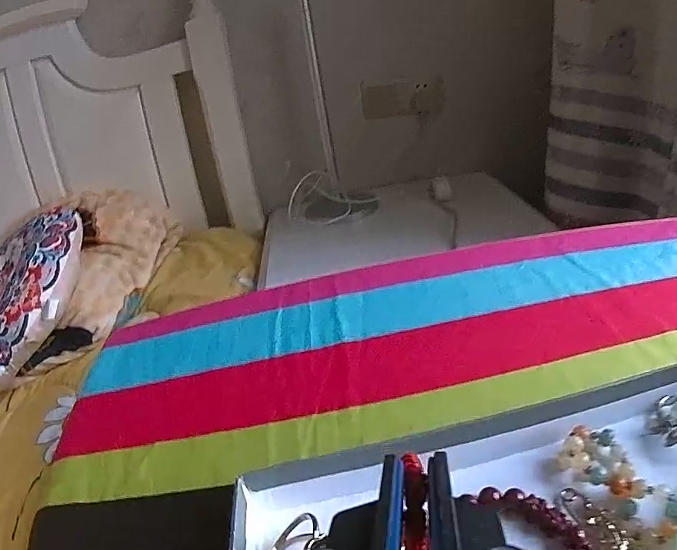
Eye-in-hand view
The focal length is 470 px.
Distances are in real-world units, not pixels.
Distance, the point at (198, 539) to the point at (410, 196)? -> 85.1 centimeters.
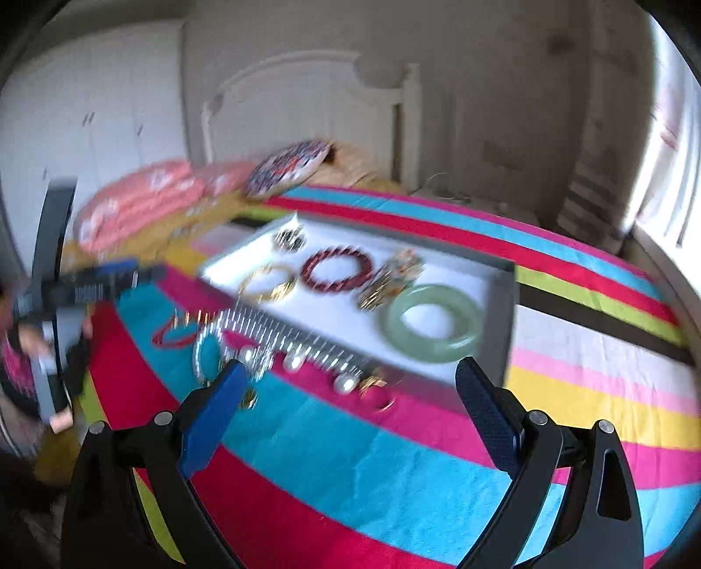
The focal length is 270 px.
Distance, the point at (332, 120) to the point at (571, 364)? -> 128.4 centimeters.
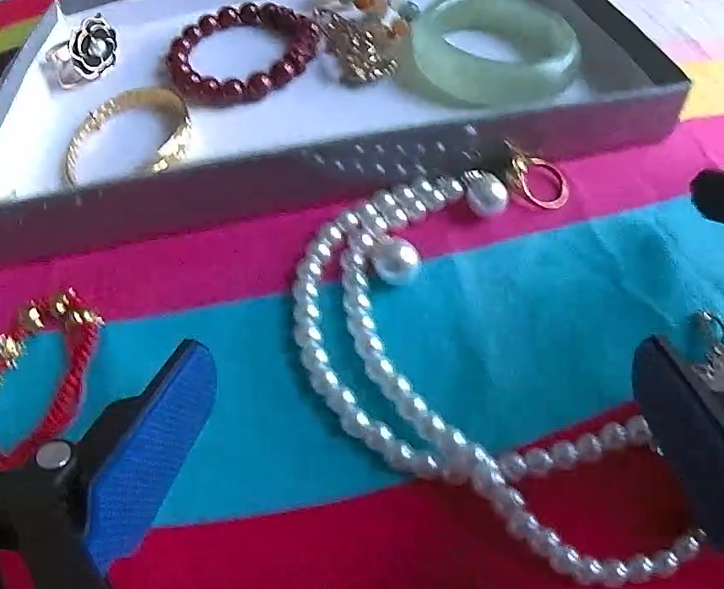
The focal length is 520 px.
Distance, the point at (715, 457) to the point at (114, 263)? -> 17.9 centimeters.
